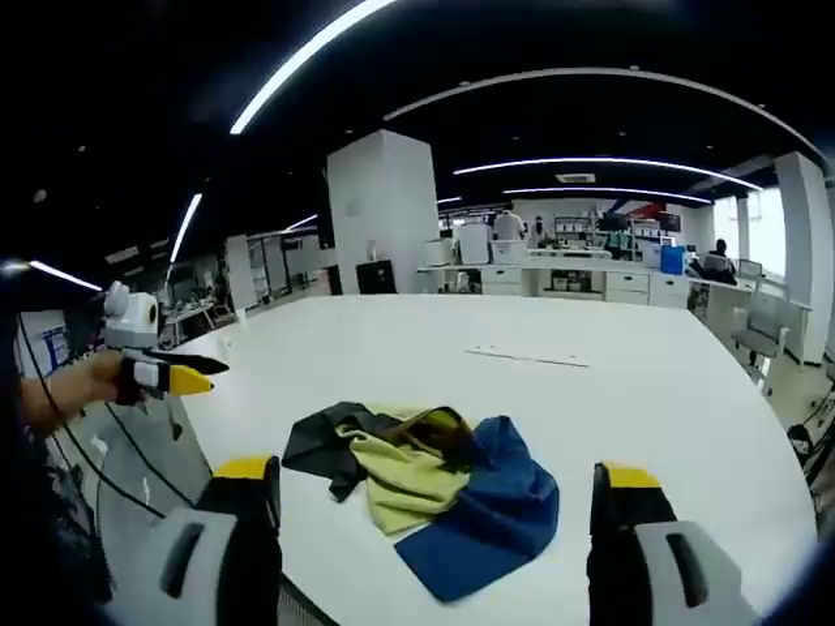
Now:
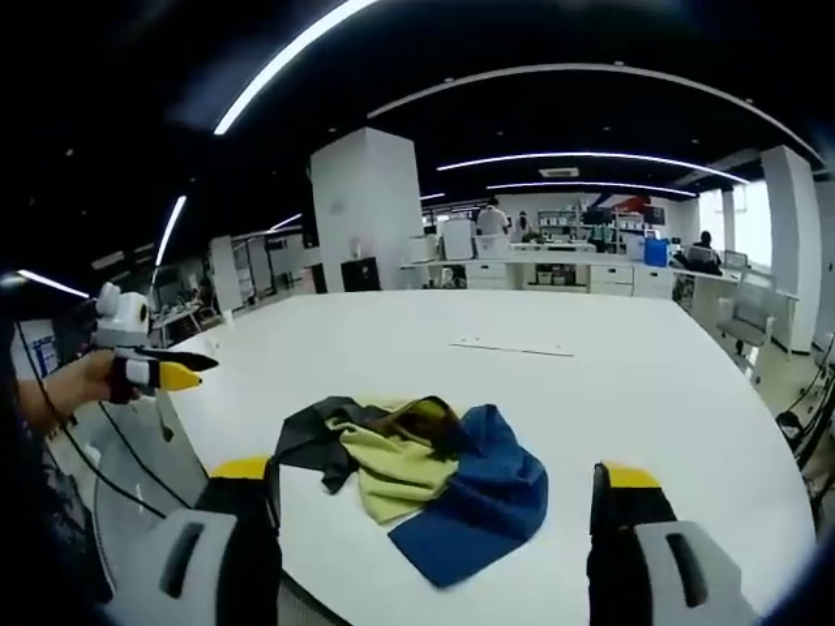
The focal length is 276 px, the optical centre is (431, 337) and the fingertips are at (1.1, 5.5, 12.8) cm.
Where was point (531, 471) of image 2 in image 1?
[543, 487]
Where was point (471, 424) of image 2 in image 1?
[483, 436]
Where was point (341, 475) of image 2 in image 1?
[349, 483]
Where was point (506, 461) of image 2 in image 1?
[519, 475]
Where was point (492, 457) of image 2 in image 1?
[504, 470]
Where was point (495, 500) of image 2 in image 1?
[505, 516]
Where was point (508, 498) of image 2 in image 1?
[519, 515]
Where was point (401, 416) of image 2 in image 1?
[413, 426]
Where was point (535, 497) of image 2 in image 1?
[546, 514]
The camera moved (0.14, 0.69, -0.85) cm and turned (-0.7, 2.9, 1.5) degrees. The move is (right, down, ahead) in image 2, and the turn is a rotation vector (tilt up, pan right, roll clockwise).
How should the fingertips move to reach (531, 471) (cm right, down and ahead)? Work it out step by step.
Match in image 1: (543, 487)
Lens distortion: too large to triangulate
Depth by eye: about 26.0 cm
Right of the camera: about 10.9 cm
Down from the camera: about 14.6 cm
Offset = (right, down, depth) - fingertips = (10.9, 14.6, 26.0) - (1.1, 5.5, 12.8) = (9.8, 9.1, 13.2) cm
Would closing now pinch that exact spot? no
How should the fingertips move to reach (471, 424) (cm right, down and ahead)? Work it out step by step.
Match in image 1: (483, 436)
Lens distortion: small
Without the rotation = (483, 436) rotated by (0.7, -2.9, -1.5) degrees = (471, 430)
Shift in y = 430 - 424 = 6 px, too small to triangulate
Depth by eye: about 33.5 cm
Right of the camera: about 5.0 cm
Down from the camera: about 11.1 cm
Offset = (right, down, depth) - fingertips = (5.0, 11.1, 33.5) - (1.1, 5.5, 12.8) = (3.9, 5.6, 20.7) cm
Would closing now pinch that exact spot? no
